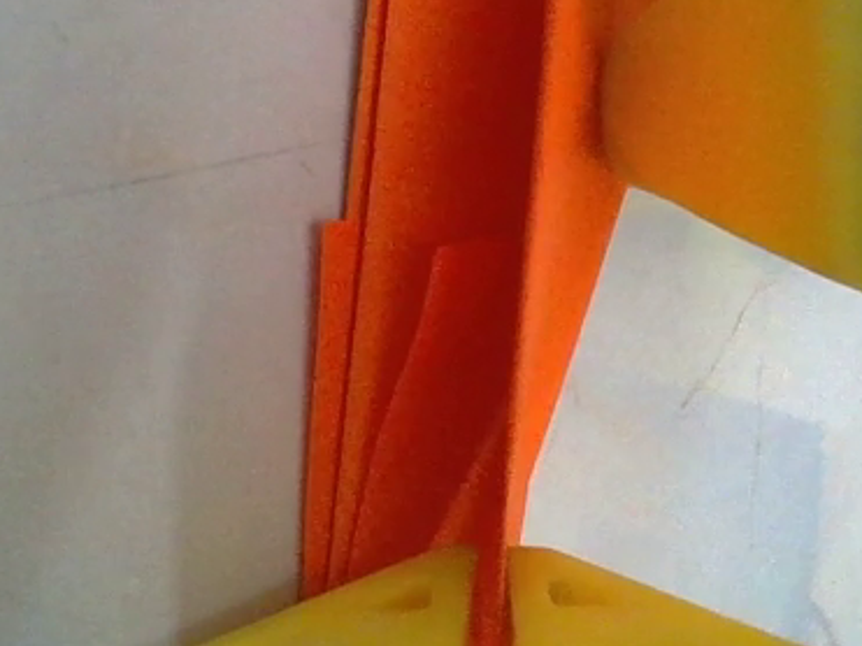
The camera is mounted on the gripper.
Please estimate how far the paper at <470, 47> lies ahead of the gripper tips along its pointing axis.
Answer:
Roughly 2.0 centimetres
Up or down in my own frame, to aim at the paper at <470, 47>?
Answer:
Up
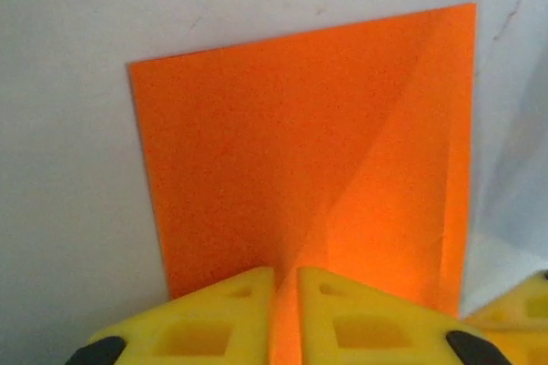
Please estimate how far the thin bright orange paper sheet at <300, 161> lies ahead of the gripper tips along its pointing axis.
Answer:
Roughly 1.0 centimetres
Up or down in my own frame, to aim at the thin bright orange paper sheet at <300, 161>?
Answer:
Up
